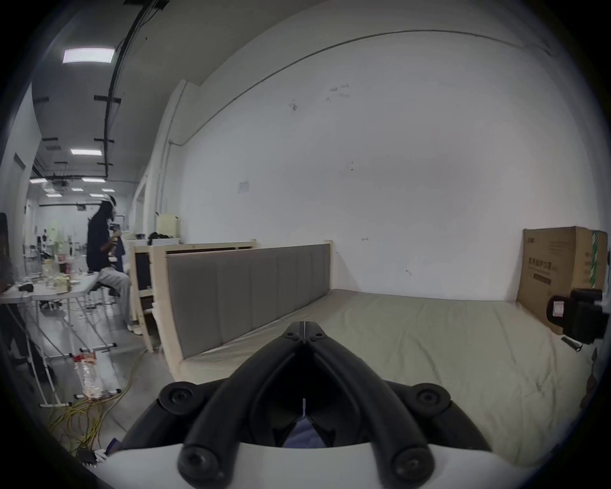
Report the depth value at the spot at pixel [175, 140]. roughly 3.11 metres
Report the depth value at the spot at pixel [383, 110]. roughly 1.12 metres
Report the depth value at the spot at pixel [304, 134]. roughly 1.52 metres
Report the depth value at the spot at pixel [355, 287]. roughly 1.33 metres
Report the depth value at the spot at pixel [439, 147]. roughly 0.94 metres
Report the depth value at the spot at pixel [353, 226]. roughly 1.33 metres
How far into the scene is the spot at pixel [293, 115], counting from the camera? roughly 1.57 metres
